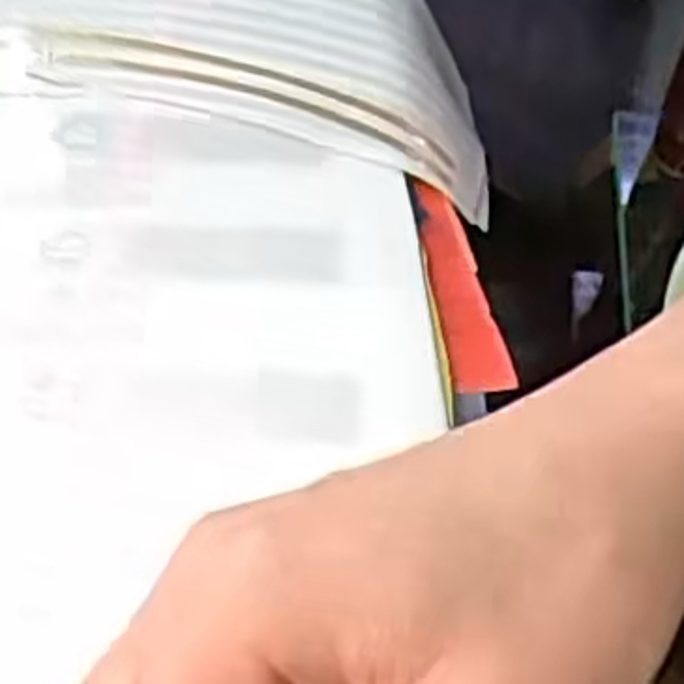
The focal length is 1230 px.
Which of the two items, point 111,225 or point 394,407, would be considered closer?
point 394,407

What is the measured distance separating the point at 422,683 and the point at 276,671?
2.4 cm

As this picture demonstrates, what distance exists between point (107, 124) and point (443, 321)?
15.5 centimetres

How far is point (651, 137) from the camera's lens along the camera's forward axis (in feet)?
4.078

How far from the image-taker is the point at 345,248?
44.0cm

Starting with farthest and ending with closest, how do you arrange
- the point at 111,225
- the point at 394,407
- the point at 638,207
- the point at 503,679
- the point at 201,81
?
1. the point at 638,207
2. the point at 201,81
3. the point at 111,225
4. the point at 394,407
5. the point at 503,679

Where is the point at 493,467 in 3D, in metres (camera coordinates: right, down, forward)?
(0.026, 0.022, 0.216)

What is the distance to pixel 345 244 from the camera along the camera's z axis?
44.1 cm

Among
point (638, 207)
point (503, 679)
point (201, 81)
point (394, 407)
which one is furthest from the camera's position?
point (638, 207)

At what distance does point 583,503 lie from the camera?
21.2 centimetres

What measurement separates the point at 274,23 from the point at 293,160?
0.092m

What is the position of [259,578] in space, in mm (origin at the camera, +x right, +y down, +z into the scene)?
(-14, 39, 201)

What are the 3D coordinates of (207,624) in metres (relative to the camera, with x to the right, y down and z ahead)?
(-0.022, 0.047, 0.202)

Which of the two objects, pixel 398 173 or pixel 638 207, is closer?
pixel 398 173

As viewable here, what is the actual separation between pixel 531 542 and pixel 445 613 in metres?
0.019

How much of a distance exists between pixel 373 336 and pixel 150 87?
0.501 ft

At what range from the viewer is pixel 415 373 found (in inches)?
15.75

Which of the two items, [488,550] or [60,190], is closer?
[488,550]

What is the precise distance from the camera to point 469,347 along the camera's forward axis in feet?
1.355

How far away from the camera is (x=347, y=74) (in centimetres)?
50.0

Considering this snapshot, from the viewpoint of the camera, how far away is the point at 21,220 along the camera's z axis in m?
0.430

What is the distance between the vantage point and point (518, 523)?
0.207 meters

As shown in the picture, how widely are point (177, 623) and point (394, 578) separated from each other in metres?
0.038
